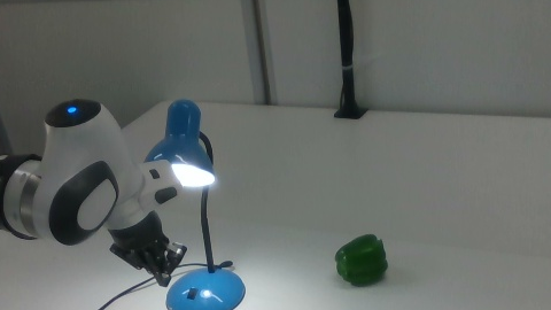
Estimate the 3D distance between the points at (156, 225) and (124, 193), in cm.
9.9
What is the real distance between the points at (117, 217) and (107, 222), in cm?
1.9
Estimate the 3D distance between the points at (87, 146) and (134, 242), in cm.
19.1
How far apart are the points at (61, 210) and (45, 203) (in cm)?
2.0
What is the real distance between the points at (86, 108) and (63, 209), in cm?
13.6
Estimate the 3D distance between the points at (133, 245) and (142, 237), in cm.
1.9
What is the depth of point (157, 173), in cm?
97.9
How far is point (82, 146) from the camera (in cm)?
84.6
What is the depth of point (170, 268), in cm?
106.6
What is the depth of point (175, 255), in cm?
104.1
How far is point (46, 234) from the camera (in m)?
0.84
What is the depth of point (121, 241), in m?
1.00
